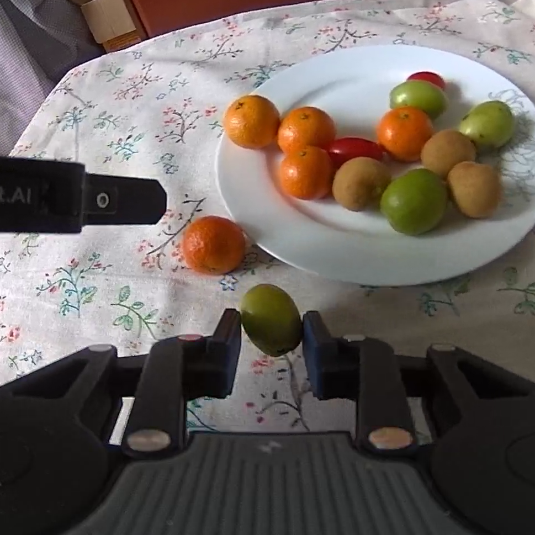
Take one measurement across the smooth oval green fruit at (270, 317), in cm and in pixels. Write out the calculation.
True size ≈ 2.5 cm
Endpoints: (253, 286), (288, 351)
Apparent size = √((288 - 253)² + (351 - 286)²) = 74 px
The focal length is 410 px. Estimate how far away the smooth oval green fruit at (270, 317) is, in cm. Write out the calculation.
Distance from the camera = focal length × true size / apparent size = 410 × 2.5 / 74 = 13.9 cm
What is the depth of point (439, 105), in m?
0.223
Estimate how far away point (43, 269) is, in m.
0.247
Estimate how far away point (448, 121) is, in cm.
23.4
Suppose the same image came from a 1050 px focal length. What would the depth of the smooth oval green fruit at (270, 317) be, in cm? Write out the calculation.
Distance from the camera = focal length × true size / apparent size = 1050 × 2.5 / 74 = 35.5 cm
